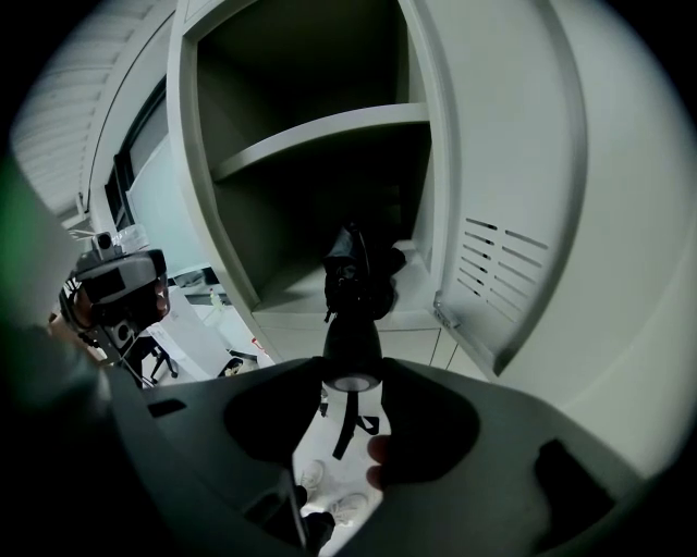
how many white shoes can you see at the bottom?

Two

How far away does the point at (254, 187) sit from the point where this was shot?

0.261 m

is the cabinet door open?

Yes, it's open.

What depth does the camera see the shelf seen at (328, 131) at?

0.138 m

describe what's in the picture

A fisheye view of a hand-held gripper holding a black item at an open light-coloured metal cabinet, with a second device and a cluttered white desk off to the left.

